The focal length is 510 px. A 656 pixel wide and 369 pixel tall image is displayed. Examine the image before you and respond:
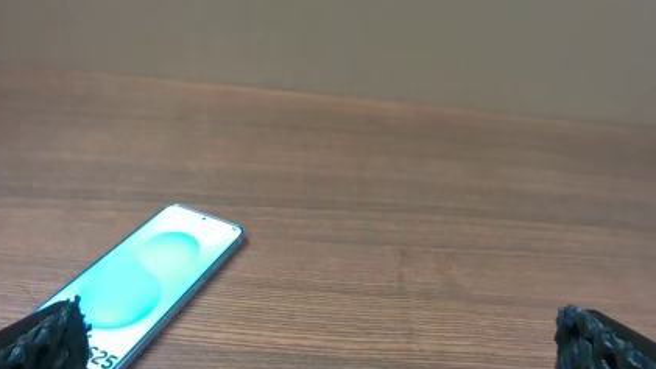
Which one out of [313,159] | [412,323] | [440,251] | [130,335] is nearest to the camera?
[130,335]

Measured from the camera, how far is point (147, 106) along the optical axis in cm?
54.9

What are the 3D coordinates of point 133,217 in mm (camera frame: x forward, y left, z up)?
(392, 150, -25)

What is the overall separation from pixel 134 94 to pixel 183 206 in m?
0.227

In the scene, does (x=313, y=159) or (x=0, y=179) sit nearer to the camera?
(x=0, y=179)

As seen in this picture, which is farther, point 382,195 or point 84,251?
point 382,195

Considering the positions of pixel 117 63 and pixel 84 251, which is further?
pixel 117 63

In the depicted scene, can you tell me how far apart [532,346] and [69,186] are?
36.8 cm

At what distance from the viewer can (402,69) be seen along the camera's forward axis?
24.00 inches

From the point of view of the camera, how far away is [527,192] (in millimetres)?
484

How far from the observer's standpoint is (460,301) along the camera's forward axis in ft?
1.156

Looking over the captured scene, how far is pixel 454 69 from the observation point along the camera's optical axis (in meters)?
0.609

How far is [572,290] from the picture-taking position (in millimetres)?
374

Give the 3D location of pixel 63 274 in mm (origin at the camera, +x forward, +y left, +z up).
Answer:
(335, 173, -59)

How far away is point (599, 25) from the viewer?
57.9 centimetres

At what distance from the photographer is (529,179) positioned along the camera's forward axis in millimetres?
504

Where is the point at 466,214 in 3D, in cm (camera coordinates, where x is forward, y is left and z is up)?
(44.3, -12.1, -2.5)

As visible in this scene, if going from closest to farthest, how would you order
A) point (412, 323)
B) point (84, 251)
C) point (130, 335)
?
1. point (130, 335)
2. point (412, 323)
3. point (84, 251)

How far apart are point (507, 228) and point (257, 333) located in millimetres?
235

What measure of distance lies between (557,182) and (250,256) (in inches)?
12.63

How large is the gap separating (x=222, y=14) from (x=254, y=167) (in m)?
0.216

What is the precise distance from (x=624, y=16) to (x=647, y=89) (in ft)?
0.354

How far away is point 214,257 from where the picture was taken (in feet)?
1.147
